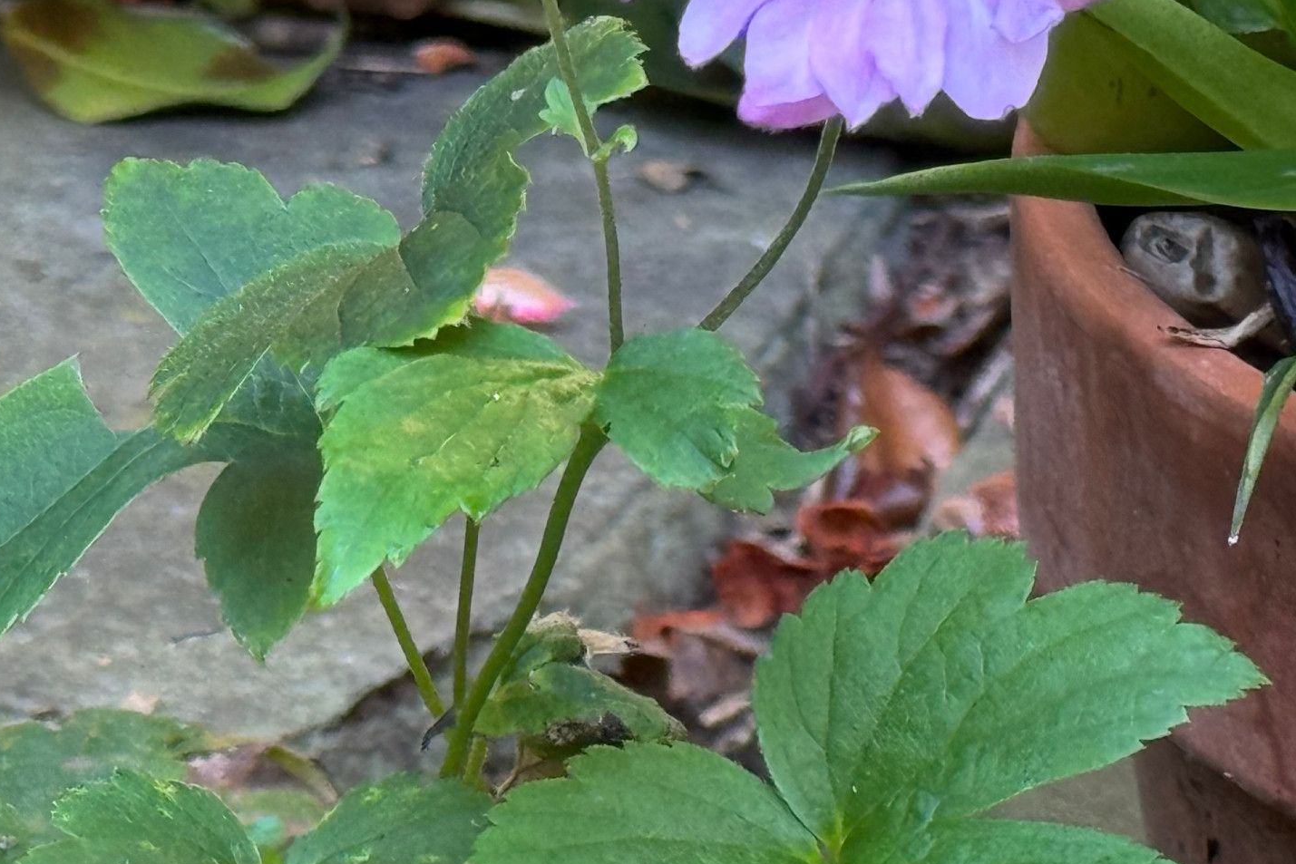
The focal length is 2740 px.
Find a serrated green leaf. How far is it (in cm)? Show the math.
Pixel: (969, 687)
Opposite edges: (763, 727), (1227, 644)
Span in pixels = sqrt((1227 - 763)^2 + (727 - 644)^2) = 471 px
Physical span: about 5.9 cm
Distance = focal length * physical span / span in pixels = 2740 * 5.9 / 471 = 34.3 cm
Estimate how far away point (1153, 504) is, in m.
0.41
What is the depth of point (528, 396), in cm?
34.3
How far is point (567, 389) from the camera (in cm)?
34.6
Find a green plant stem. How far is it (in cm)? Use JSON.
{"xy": [578, 109], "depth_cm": 35.0}
